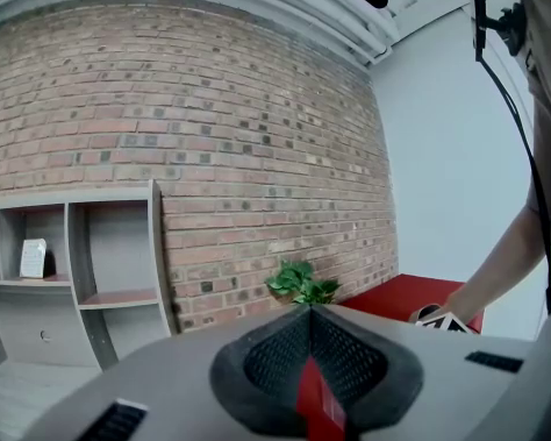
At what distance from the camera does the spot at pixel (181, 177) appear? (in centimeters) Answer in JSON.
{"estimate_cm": 60.3}

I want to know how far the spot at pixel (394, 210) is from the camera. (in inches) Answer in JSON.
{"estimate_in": 46.7}

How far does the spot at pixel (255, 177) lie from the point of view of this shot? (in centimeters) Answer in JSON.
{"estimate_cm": 72.1}

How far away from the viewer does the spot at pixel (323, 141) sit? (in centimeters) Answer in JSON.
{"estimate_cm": 89.9}

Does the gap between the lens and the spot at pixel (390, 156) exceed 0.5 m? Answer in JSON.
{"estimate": true}

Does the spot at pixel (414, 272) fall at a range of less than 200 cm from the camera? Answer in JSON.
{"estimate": true}

